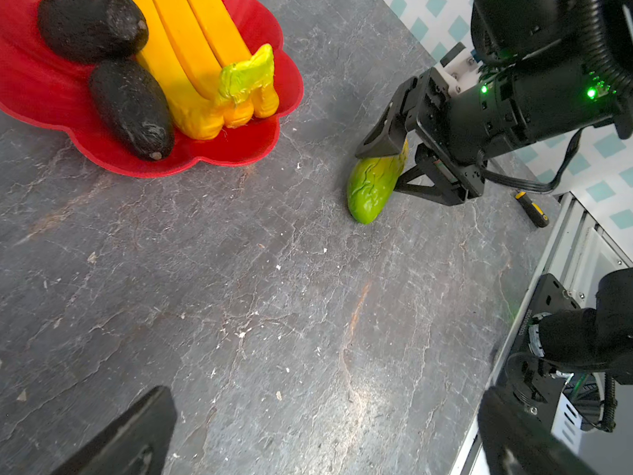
Position of the mango w.r.t. the fingertips, camera axes x right, y down, z forward, in millimetres.
Answer: 53, -93, 234
